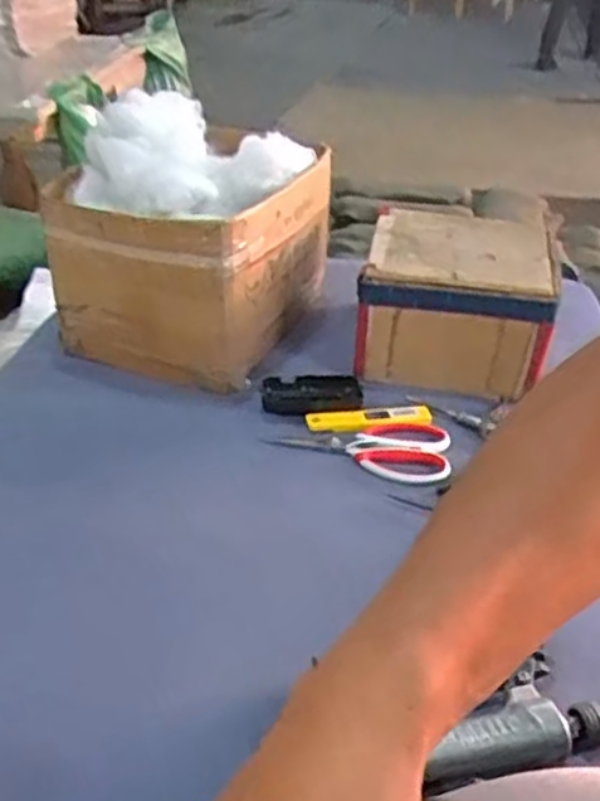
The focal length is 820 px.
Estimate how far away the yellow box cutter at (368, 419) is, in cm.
87.1
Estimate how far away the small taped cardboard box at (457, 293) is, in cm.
95.3
